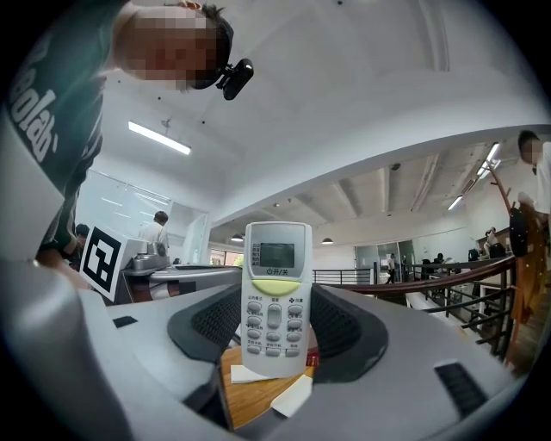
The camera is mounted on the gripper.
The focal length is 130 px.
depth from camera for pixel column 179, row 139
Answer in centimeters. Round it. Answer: I'd estimate 236 centimeters.
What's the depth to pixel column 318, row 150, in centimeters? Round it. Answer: About 153 centimeters from the camera.
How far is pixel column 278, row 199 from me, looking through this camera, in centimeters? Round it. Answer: Estimated at 203 centimeters.
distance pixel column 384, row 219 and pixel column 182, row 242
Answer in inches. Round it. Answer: About 298 inches, straight-line.
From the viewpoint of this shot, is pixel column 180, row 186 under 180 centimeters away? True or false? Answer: False
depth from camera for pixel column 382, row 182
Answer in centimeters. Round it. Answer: Around 339 centimeters.
